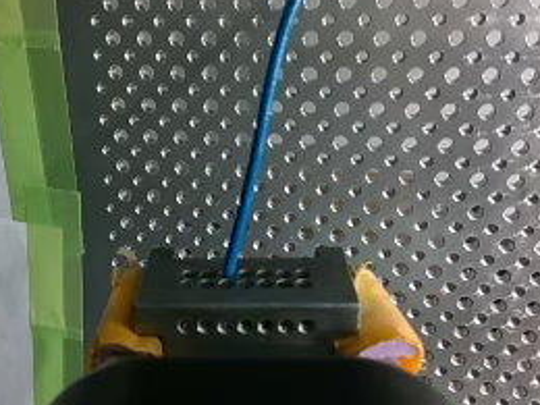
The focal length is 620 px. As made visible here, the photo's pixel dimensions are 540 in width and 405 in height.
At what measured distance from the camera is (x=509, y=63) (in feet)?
1.160

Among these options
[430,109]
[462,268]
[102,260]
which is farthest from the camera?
[102,260]

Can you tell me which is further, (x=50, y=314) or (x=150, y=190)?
(x=50, y=314)

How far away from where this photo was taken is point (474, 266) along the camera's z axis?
393mm

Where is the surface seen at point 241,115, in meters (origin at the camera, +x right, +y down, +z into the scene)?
(-0.017, -0.054, 0.383)

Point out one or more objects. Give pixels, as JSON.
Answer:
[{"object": "connector", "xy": [246, 300]}]

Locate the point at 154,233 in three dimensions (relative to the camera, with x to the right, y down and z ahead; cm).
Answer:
(-7.8, 2.1, 41.7)

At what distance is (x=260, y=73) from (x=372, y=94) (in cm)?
6.7

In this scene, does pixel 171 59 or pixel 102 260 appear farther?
pixel 102 260

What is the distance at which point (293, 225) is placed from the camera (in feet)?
1.315

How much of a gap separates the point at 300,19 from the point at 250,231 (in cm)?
13.5

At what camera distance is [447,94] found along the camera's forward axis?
0.363 m

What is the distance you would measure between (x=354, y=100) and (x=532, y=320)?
17.7cm

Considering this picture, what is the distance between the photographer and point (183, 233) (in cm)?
41.4

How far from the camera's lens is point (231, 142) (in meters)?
0.389

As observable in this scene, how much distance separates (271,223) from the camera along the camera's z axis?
1.320 feet

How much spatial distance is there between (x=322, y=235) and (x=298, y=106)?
0.084 m

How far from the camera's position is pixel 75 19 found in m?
0.378
